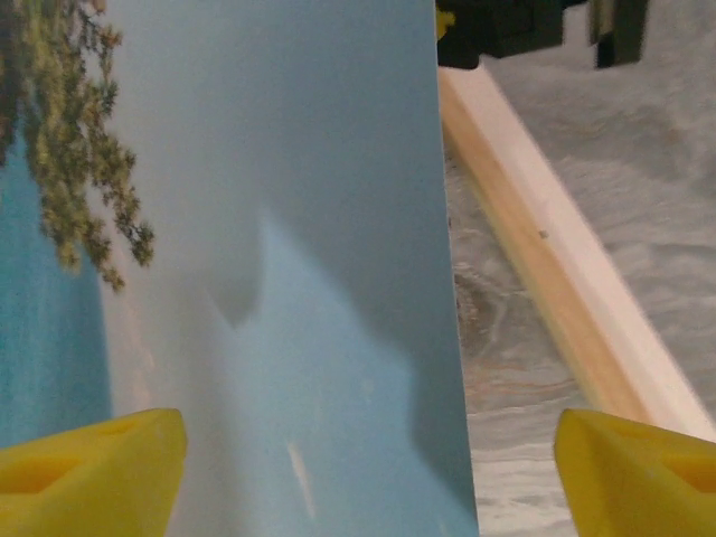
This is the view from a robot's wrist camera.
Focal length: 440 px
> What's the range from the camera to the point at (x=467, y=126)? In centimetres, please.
~24.3 cm
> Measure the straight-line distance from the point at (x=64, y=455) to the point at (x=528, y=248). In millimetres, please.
~206 mm
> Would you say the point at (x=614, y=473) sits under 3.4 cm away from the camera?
No
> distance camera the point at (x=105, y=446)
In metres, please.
~0.072 m
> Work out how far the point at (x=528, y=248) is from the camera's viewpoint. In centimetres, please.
~22.2 cm
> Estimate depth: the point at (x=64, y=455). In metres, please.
~0.071 m
